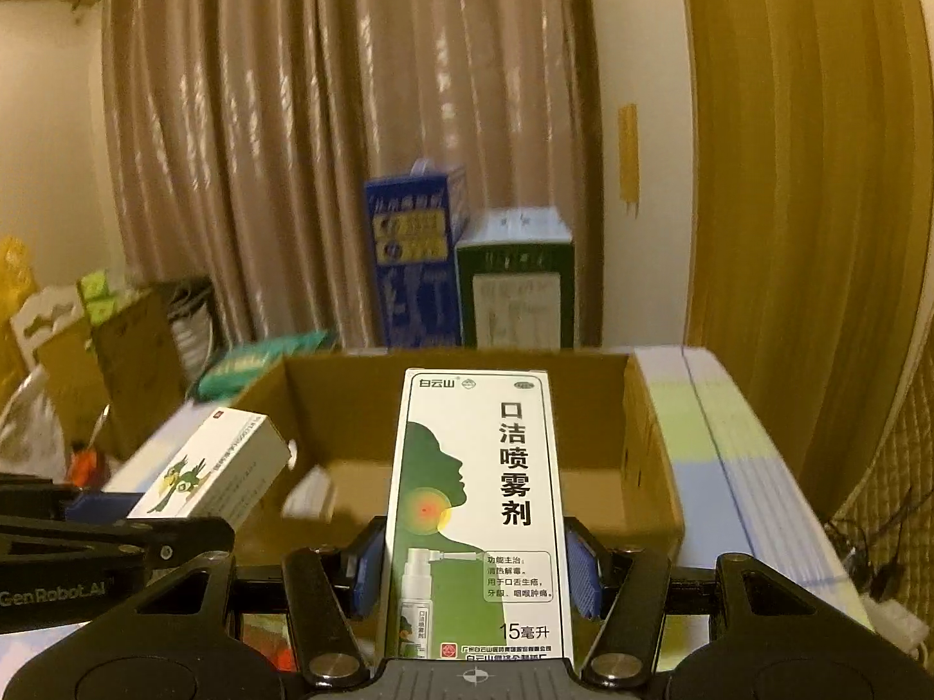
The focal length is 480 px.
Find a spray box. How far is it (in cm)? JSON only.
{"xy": [474, 574], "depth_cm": 10.6}
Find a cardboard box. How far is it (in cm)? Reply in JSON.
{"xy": [513, 256], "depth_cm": 46.7}
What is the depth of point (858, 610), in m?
0.259
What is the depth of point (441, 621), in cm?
9.8
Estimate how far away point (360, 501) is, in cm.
43.8
